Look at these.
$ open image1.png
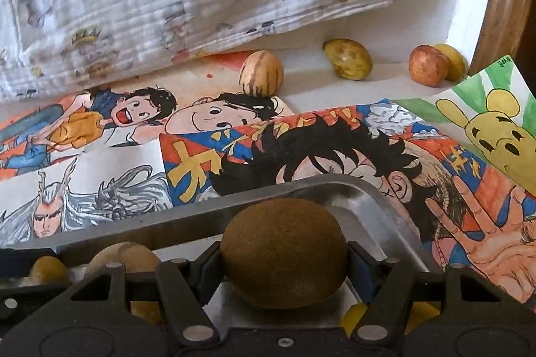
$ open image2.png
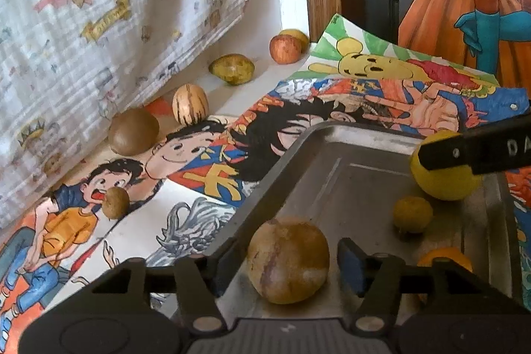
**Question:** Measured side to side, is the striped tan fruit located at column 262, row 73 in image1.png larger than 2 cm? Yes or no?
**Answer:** yes

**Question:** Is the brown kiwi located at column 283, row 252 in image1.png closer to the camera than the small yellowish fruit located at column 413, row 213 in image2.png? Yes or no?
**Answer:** yes

